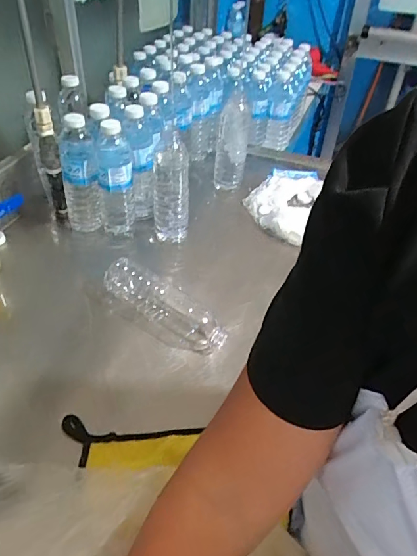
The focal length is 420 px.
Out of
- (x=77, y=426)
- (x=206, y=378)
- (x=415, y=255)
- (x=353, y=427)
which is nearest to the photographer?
(x=415, y=255)

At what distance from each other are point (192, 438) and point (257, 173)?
0.81m

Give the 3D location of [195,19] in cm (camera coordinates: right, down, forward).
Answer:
(-4.3, -86.2, 141.1)

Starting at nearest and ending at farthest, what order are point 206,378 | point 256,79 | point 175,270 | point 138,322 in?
point 206,378
point 138,322
point 175,270
point 256,79

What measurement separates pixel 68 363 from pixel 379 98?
261.1 centimetres

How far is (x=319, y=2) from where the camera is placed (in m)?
1.49

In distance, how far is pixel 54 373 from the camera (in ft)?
1.87

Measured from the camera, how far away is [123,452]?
0.49 meters

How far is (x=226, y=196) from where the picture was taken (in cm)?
93.1

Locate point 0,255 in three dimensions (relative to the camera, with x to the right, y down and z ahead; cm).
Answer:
(-35.1, -3.8, 71.6)

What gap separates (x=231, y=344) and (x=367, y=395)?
36.8cm

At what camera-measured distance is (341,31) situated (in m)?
1.58

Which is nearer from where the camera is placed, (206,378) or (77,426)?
(77,426)

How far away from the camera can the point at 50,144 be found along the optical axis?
2.377 ft

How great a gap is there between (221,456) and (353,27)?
1.73 meters

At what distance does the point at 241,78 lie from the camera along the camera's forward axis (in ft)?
3.35

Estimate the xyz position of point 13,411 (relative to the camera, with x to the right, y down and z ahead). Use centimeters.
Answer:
(-24.0, 16.4, 52.1)

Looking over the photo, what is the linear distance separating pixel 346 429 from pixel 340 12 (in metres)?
1.69

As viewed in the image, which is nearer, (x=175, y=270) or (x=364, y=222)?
(x=364, y=222)

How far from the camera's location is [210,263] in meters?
0.76

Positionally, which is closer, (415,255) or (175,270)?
(415,255)

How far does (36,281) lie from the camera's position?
2.266 ft

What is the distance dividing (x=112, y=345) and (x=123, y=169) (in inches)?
11.29
